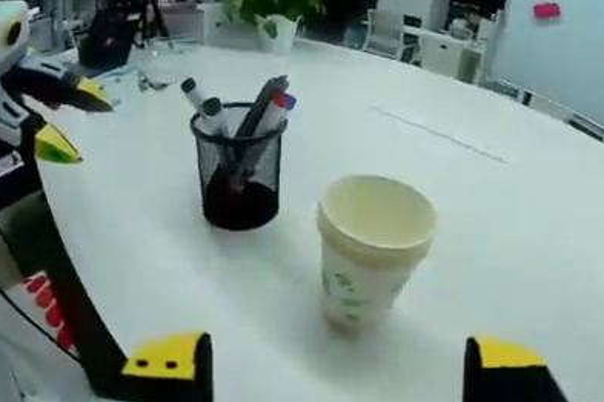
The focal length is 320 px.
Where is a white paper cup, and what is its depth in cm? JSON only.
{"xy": [377, 223], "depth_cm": 18.6}
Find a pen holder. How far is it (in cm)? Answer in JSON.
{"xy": [237, 168], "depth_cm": 26.2}
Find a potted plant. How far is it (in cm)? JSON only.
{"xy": [274, 0], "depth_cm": 92.0}
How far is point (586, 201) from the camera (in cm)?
45.4
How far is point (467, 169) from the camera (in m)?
0.48
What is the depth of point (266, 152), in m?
0.27
